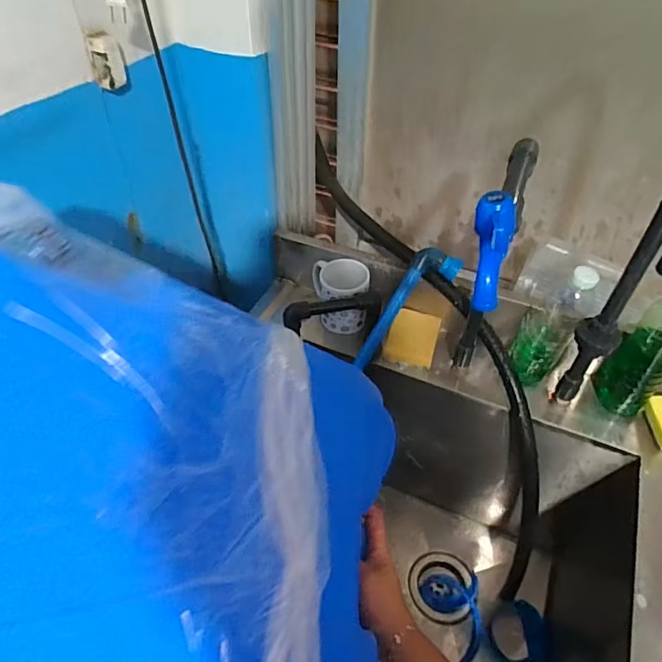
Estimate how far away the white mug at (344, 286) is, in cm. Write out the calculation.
Edge pixels: (342, 257), (342, 335)
Actual span ≈ 12.7 cm
Span in pixels = 335 - 257 = 78 px
Focal length ≈ 500 px
Distance = focal length * actual span / span in pixels = 500 * 12.7 / 78 = 81.4 cm
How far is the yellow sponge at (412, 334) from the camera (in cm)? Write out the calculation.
Edge pixels: (418, 311), (404, 365)
Actual span ≈ 8.8 cm
Span in pixels = sqrt((418 - 404)^2 + (365 - 311)^2) = 56 px
Distance = focal length * actual span / span in pixels = 500 * 8.8 / 56 = 78.6 cm
